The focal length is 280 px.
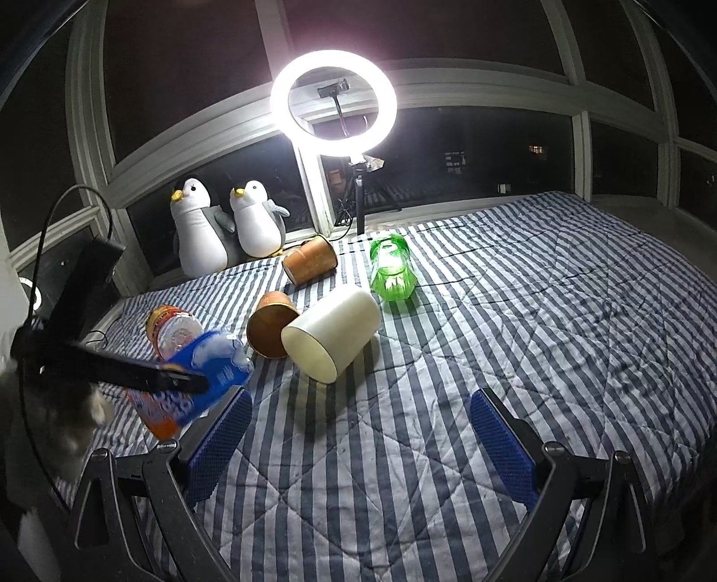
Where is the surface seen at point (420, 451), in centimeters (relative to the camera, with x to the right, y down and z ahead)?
(5.1, 11.8, 20.7)

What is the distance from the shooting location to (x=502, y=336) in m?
0.291

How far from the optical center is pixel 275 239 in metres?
0.684

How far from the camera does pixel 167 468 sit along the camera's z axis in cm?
5.7

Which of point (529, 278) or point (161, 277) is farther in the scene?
point (161, 277)

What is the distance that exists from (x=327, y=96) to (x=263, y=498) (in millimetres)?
731

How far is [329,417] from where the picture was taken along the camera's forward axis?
25.5cm

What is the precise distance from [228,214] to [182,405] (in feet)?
2.043

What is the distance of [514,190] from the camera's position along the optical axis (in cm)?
72.9

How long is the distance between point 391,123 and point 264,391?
53.3cm

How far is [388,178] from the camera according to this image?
0.718 m

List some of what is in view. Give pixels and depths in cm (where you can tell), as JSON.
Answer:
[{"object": "white cup", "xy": [332, 333], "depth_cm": 26.7}, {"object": "ring light", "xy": [333, 103]}, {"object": "striped bedspread", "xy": [493, 336], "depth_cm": 29.5}]

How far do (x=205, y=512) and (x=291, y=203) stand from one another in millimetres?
752

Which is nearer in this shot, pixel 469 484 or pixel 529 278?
pixel 469 484

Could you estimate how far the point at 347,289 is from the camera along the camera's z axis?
1.026 feet

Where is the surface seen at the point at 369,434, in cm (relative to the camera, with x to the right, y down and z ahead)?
(0.8, 11.1, 23.1)

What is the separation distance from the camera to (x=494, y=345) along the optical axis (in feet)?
0.930

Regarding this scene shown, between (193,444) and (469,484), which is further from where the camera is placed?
(469,484)
